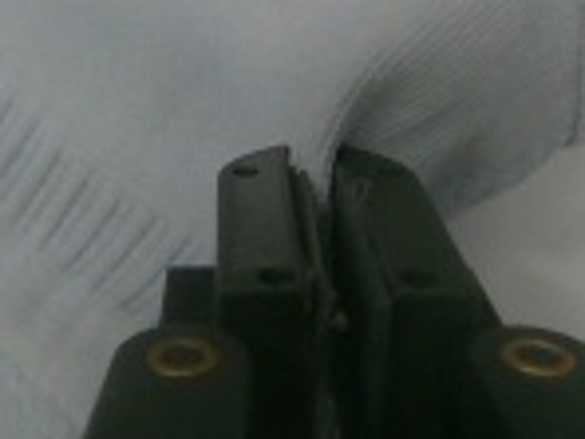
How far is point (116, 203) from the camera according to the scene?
144 mm

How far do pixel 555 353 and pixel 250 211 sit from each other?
3.5 cm

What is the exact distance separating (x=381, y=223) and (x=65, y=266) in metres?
0.069

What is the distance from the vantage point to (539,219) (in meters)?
0.149

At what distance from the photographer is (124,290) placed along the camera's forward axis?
0.442ft

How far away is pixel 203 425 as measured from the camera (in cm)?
6.3

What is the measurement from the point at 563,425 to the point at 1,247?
0.106 m

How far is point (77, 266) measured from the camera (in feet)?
0.462

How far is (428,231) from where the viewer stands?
3.57 inches

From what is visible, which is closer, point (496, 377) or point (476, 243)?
point (496, 377)

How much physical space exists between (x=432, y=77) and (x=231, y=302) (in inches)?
2.40

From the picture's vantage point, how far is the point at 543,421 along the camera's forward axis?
0.065m

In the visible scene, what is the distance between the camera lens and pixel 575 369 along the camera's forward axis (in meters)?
0.072

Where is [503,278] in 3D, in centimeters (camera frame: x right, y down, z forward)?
(3.5, 1.0, 14.7)

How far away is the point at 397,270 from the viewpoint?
0.268 ft

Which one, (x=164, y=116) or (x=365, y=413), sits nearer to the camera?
(x=365, y=413)

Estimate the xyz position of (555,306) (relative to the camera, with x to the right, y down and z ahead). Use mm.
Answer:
(43, 14, 146)

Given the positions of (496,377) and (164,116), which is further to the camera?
(164,116)

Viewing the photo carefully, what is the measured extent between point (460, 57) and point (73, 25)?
0.076m

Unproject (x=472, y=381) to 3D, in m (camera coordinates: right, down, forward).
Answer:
(0.014, 0.013, 0.071)

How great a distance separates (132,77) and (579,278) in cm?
8.6
